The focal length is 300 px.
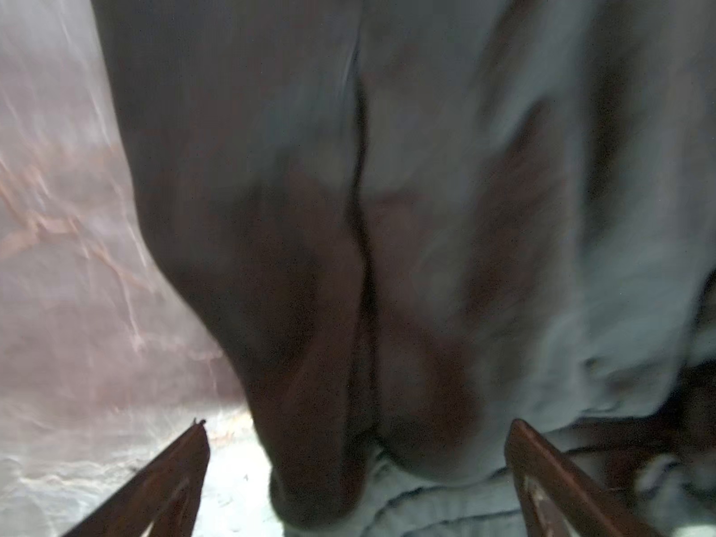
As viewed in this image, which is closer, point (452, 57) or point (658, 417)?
point (452, 57)

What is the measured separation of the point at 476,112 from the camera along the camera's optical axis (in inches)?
4.45

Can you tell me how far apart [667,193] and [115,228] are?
0.21m

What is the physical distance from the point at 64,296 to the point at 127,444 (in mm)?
59

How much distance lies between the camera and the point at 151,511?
0.07m

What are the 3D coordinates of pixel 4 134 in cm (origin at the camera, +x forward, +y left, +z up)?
(10.9, 12.8, 4.5)

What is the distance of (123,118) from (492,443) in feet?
0.60

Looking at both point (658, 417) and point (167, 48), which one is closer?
point (167, 48)

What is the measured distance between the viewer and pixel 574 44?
0.364ft

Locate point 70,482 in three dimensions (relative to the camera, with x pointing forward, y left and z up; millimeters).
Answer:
(118, 112, -78)

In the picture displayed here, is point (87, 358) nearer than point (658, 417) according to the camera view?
Yes

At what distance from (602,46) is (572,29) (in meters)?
0.01

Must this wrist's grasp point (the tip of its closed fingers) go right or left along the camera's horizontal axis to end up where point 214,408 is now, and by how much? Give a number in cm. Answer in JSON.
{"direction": "left", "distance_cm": 6.0}

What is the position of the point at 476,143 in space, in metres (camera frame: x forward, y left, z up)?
(0.114, -0.045, 0.044)

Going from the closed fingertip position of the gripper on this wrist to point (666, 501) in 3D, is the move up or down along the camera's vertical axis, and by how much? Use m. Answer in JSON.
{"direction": "down", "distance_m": 0.040}

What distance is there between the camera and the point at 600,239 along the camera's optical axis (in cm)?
11.6

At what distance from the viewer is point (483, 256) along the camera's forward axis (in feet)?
0.38

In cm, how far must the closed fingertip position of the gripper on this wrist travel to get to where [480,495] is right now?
6.6

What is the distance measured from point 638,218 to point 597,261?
0.02 metres

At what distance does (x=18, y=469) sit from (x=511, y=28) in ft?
0.79

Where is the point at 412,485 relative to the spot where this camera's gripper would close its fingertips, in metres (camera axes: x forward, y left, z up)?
(0.026, -0.022, -0.030)

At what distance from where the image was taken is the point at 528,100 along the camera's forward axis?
113mm

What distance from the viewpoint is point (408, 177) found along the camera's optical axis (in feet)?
0.38

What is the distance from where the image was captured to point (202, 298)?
116 mm

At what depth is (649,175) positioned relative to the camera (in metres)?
0.11
